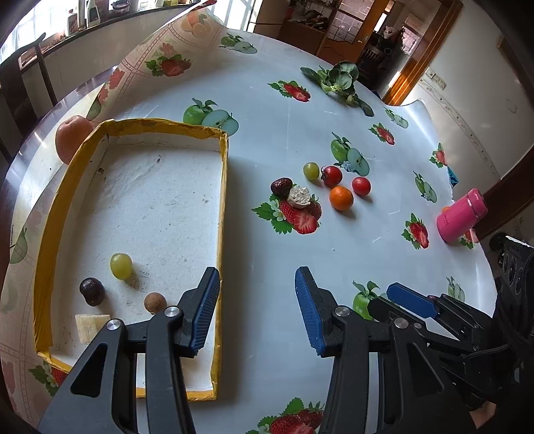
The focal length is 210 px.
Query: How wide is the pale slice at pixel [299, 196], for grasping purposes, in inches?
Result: The pale slice at pixel [299, 196]: about 1.2 in.
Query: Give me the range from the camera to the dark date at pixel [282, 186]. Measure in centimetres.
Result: Looks like 25.4 cm.
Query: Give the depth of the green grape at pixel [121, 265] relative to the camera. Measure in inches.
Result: 6.3 in from the camera.
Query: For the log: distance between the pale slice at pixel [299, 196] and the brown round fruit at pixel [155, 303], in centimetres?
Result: Looks like 20.4 cm.
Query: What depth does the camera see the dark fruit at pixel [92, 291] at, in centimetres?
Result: Roughly 13.8 cm from the viewpoint.
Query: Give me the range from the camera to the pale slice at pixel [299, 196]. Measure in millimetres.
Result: The camera is 257 mm from the pale slice at pixel [299, 196].
